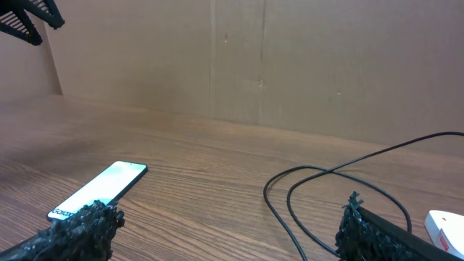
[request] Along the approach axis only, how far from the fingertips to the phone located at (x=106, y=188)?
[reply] 0.248 m
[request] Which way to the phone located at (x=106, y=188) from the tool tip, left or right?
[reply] left
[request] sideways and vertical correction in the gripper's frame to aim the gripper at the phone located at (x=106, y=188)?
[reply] 0.212 m left; 0.186 m down
